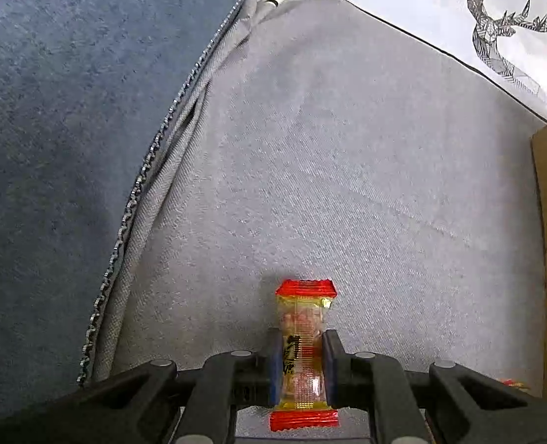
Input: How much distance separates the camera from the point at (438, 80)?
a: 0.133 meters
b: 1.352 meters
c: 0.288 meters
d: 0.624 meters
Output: c
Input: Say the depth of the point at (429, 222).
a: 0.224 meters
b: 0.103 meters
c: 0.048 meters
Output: a
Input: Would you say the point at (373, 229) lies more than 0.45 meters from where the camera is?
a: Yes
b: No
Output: b
